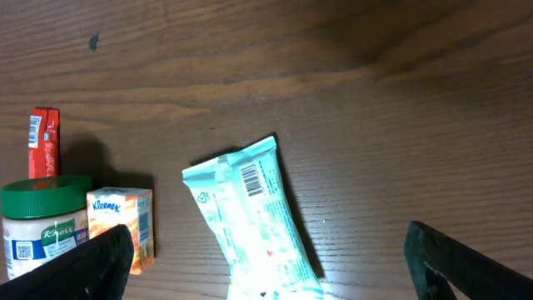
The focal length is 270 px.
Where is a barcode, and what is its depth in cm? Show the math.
Position in the image: (248, 171)
Endpoints: (247, 166), (256, 194)
Apparent span = √((256 - 247)² + (194 - 166)²) = 29 px
True span ≈ 2.4 cm
Distance from the camera = focal length · true span / apparent span = 270 · 2.4 / 29 = 22.3 cm
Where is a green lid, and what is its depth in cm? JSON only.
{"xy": [39, 198], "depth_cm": 22.2}
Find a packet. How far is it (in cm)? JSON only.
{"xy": [234, 183], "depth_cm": 21.5}
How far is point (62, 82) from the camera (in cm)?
27.0
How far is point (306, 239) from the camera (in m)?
0.23
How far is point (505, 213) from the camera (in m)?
0.19
